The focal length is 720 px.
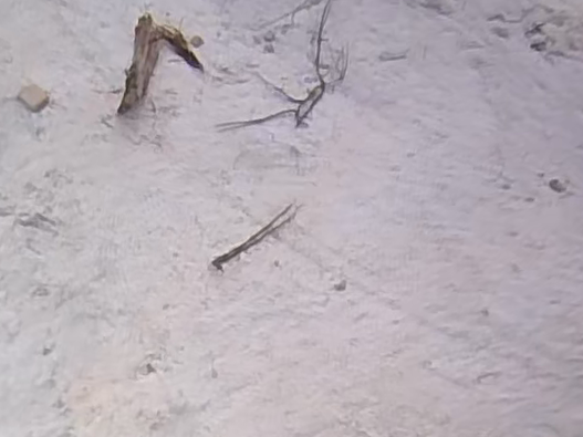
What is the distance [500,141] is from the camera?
767 mm

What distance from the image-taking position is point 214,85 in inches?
32.38

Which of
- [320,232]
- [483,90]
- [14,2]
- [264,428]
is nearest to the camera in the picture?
[264,428]

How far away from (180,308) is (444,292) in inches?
9.97

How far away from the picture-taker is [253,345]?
673mm

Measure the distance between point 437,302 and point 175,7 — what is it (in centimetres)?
47.4

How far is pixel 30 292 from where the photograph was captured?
27.91 inches

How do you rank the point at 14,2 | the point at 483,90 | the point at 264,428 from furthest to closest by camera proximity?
the point at 14,2
the point at 483,90
the point at 264,428

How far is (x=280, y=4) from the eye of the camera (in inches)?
34.19

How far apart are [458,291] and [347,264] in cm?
10.9

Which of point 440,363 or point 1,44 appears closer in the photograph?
point 440,363

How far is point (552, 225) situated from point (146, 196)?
0.416 metres

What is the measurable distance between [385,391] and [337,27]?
434 millimetres

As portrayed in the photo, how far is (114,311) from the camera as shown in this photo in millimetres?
695

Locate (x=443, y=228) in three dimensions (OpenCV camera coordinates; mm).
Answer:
(153, 10, 725)

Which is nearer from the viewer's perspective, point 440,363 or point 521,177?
point 440,363

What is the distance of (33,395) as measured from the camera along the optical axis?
0.664m

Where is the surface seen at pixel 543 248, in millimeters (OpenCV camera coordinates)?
(249, 29, 706)

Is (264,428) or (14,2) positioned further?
(14,2)

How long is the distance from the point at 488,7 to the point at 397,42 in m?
0.119

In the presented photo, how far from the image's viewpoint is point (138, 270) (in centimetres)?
71.3

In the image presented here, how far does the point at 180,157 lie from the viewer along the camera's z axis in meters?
0.779

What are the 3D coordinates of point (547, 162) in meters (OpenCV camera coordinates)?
(0.269, -0.059, 0.750)
